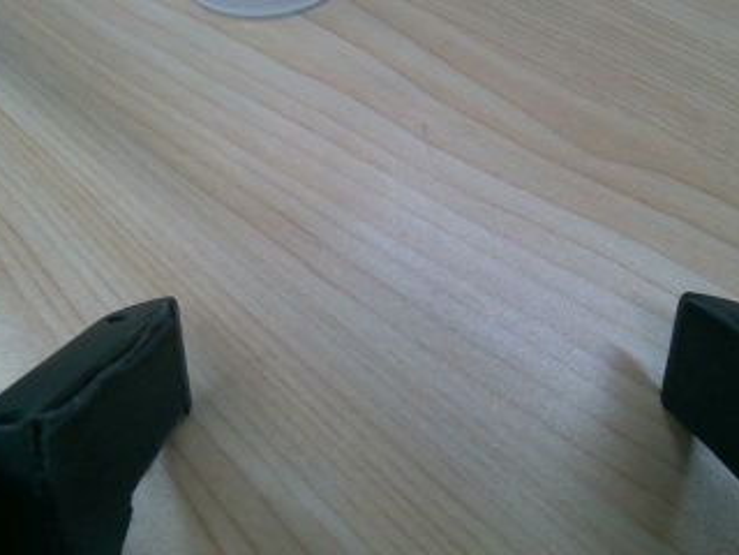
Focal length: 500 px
Depth check: which is nearer the camera, point (622, 75) or point (130, 419)?
Point (130, 419).
Is it the case that point (456, 509) lies farther from the camera than point (562, 197)? Answer yes or no.
No.
Estimate depth: point (599, 489). Measure in mm. Say it as you would aloud.
Eighty-nine millimetres.
Give the depth of point (28, 230) relative to the camera. Measure in mm. Say it as you would aloud.
One hundred fifteen millimetres.
What distance is point (93, 102) from the camera at in mm? Say it as you would aloud.
One hundred thirty-three millimetres.
